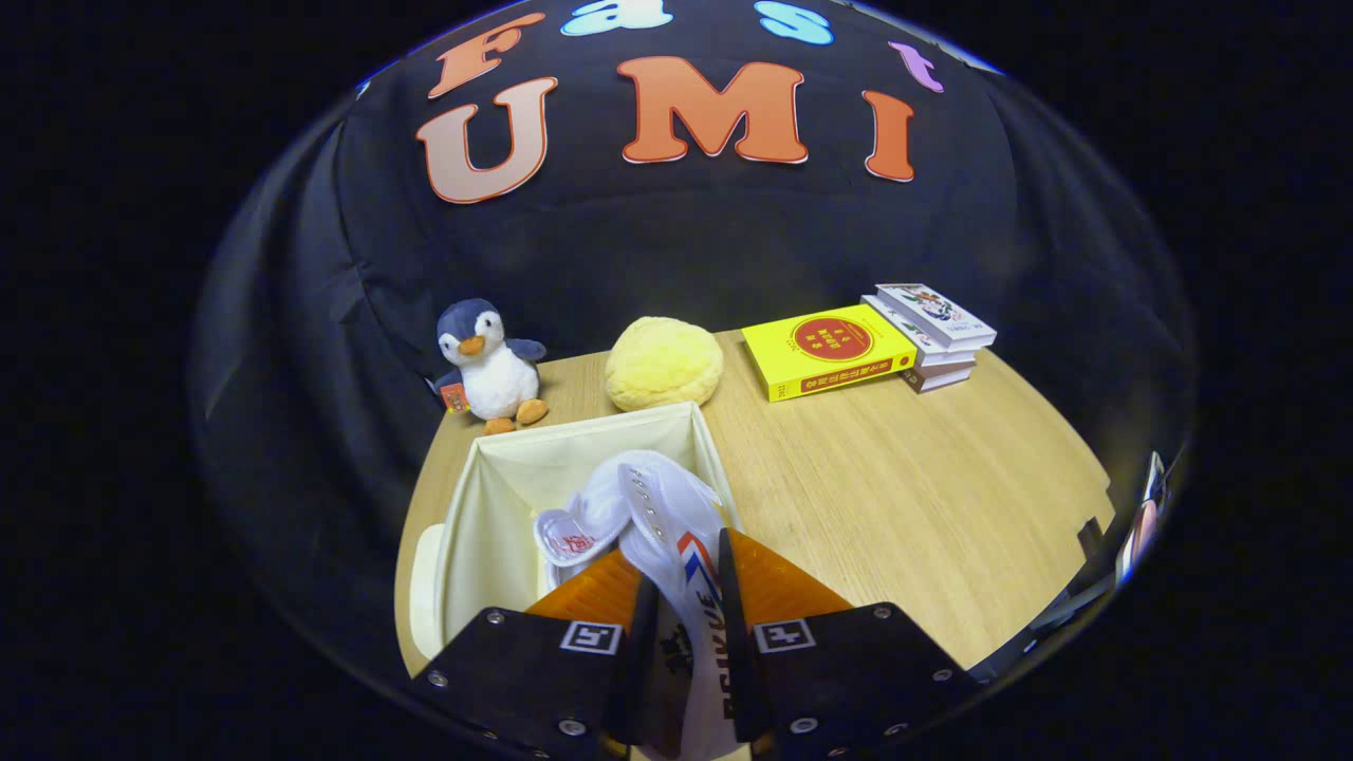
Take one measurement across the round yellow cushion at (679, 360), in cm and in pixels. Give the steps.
True span ≈ 15.7 cm
Edge pixels: (606, 367), (723, 356)
Apparent span = √((723 - 606)² + (367 - 356)²) = 118 px
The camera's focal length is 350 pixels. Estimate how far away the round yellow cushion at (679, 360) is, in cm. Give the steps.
Depth = focal length · true span / apparent span = 350 · 15.7 / 118 = 46.6 cm
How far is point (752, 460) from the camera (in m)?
0.422
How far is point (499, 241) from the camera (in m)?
0.552
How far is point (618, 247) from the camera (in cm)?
60.0
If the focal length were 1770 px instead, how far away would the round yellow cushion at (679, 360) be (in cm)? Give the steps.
Depth = focal length · true span / apparent span = 1770 · 15.7 / 118 = 235.5 cm
